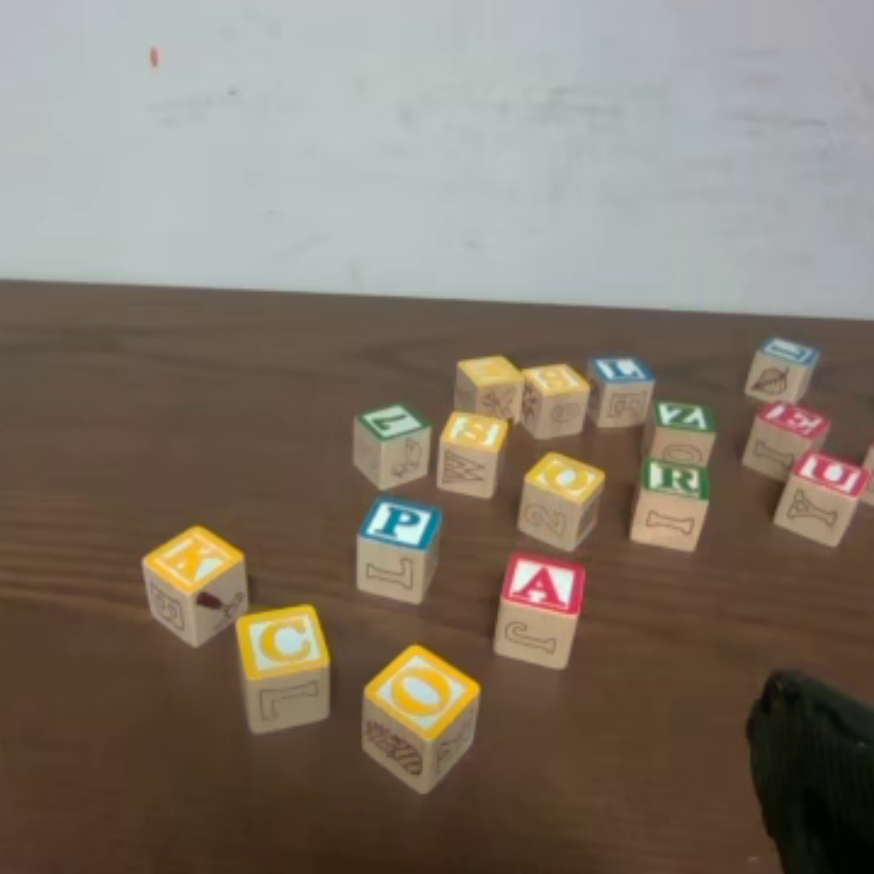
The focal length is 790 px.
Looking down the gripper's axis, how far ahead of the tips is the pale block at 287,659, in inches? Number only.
6
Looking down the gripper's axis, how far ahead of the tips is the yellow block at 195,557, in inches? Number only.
8
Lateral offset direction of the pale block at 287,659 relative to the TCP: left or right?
left
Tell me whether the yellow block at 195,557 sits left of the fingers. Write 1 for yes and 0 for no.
1
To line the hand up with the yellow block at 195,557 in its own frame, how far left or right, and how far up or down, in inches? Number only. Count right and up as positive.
[-3, -4]
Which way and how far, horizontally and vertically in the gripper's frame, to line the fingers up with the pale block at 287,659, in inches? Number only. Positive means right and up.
[-1, -5]
